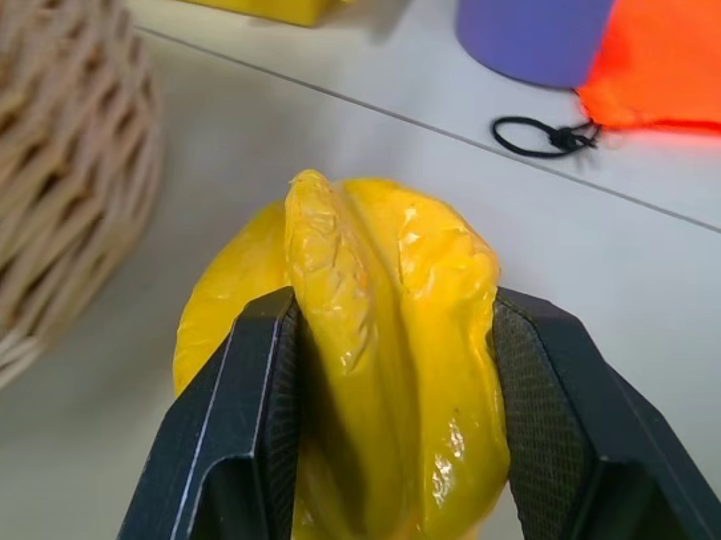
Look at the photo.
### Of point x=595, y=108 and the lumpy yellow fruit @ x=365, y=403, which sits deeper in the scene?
Point x=595, y=108

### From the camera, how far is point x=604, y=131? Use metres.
0.216 metres

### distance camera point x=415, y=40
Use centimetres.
25.2 centimetres

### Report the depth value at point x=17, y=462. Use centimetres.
12.0 centimetres

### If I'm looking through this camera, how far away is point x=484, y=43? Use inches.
8.9 inches

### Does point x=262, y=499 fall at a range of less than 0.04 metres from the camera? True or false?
False

